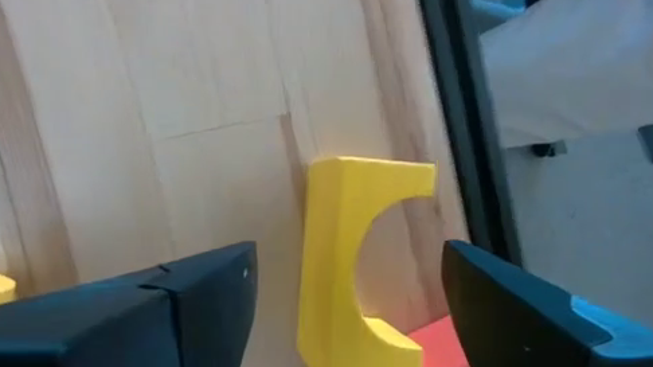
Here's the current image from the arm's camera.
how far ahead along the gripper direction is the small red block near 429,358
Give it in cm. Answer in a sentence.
I'd say 1.0 cm.
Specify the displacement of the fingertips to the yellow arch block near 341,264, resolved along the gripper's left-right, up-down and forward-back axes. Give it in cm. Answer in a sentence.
Go 0.2 cm left, 0.3 cm down and 0.5 cm forward.
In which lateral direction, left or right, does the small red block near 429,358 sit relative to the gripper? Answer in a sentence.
It's right for the small red block near 429,358.
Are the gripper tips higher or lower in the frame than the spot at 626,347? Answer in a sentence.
In the frame, the gripper tips appear higher than the spot at 626,347.
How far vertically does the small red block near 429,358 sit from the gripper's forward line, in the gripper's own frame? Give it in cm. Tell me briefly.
About 4.0 cm down.
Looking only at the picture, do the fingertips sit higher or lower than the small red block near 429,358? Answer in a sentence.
The fingertips are higher in the picture.
